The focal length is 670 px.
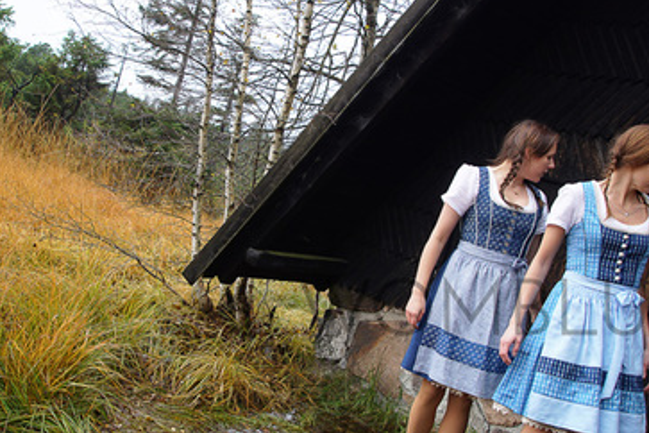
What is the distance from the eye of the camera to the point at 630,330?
2575mm

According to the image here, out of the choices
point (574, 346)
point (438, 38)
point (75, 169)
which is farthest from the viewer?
point (75, 169)

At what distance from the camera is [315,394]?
199 inches

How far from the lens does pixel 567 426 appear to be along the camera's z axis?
2468mm

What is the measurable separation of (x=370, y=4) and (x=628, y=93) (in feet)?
11.0

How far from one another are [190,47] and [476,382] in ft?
12.6

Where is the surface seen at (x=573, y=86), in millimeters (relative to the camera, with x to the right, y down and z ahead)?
(1465, -769, 4014)

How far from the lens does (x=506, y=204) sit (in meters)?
3.00

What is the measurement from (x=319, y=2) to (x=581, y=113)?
260 cm

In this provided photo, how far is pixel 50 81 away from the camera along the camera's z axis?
1153 centimetres

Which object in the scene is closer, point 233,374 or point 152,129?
point 233,374

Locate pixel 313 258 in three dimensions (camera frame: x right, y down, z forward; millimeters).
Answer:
(-87, 317, 5062)

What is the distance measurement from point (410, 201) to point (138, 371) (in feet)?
7.25

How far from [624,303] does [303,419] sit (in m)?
2.53

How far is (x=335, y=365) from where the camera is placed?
17.5 ft

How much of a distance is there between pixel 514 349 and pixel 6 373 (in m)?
2.49

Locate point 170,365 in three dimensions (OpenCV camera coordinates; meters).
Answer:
(-1.04, 1.01, 4.47)

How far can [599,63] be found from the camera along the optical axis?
12.8 feet

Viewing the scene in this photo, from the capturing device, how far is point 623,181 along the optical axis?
105 inches

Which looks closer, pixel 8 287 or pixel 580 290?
pixel 580 290

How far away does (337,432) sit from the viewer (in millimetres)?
4482

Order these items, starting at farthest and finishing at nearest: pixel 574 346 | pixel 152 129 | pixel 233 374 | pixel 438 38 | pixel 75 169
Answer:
1. pixel 75 169
2. pixel 152 129
3. pixel 233 374
4. pixel 438 38
5. pixel 574 346
